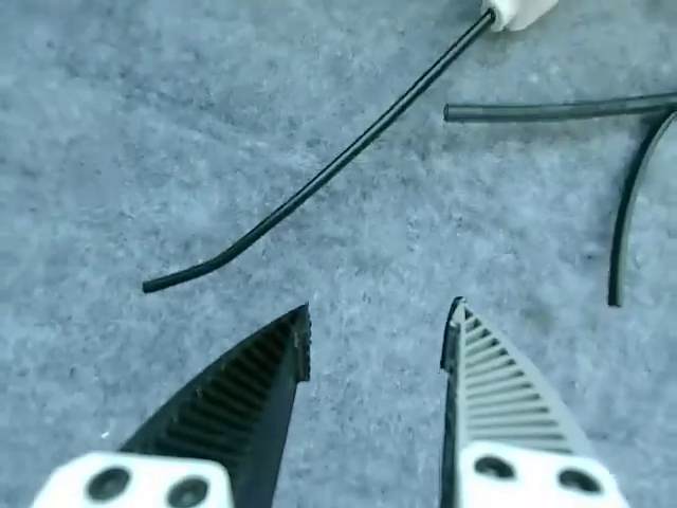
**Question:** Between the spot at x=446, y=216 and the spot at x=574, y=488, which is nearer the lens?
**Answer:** spot at x=574, y=488

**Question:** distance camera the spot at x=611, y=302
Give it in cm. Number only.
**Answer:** 15.2

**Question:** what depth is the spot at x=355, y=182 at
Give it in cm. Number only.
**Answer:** 15.5

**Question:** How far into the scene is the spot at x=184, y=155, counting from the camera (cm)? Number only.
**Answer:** 15.5

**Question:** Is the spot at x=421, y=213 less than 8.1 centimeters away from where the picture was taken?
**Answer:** no

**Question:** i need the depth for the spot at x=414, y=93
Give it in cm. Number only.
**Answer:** 15.3

